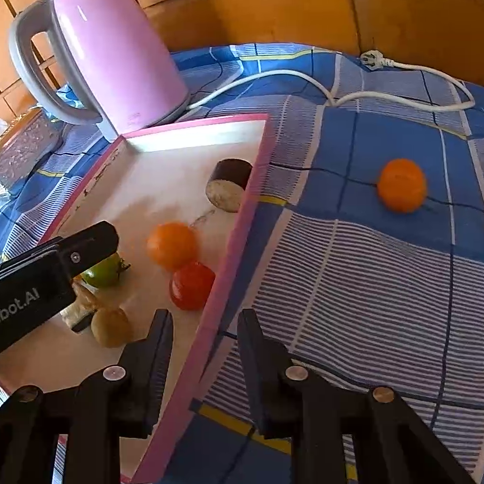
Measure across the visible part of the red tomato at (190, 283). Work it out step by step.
Real span ~ 3.2 cm
Endpoints: (181, 309), (199, 262)
Apparent span = sqrt((199 - 181)**2 + (309 - 262)**2) = 50 px
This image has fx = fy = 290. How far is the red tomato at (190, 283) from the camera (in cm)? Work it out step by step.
Depth = focal length * real span / apparent span = 290 * 3.2 / 50 = 18.6 cm
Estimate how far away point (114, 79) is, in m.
0.31
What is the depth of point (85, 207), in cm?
29.3
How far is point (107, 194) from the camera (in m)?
0.31
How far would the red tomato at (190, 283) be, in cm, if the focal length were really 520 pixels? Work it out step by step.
Depth = focal length * real span / apparent span = 520 * 3.2 / 50 = 33.3 cm
